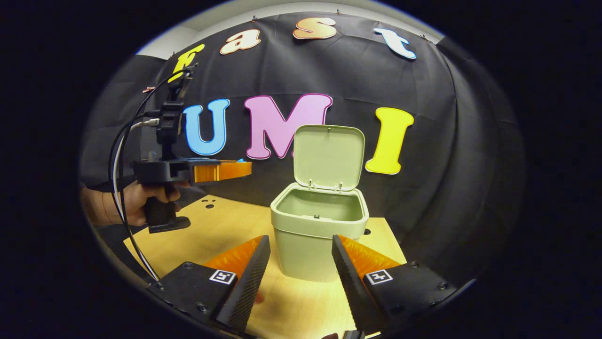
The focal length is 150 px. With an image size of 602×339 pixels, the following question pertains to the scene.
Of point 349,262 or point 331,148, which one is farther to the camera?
point 331,148

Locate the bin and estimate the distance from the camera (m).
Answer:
(320, 235), 0.252 m

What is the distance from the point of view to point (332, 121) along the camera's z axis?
501mm

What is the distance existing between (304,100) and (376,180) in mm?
456

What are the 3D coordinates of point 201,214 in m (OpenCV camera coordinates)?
(-0.535, 0.246, 0.650)

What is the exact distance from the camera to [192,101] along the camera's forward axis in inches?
20.04

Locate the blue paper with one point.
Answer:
(241,160)

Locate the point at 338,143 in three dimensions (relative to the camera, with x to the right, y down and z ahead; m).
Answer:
(0.098, -0.091, 0.375)

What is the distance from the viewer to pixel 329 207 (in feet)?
1.510

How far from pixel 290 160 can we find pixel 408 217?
678 mm

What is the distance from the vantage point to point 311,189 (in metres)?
0.433

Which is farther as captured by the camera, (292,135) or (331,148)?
(292,135)

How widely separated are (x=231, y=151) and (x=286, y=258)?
551 millimetres

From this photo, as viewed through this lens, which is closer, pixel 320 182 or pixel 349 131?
pixel 349 131

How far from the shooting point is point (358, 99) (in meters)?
0.444

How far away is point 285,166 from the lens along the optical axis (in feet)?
2.026

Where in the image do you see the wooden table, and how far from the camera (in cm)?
[211,230], 53.7 cm

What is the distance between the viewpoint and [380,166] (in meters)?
0.537

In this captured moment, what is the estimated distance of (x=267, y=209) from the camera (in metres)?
0.785

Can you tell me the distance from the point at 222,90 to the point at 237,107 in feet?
0.451
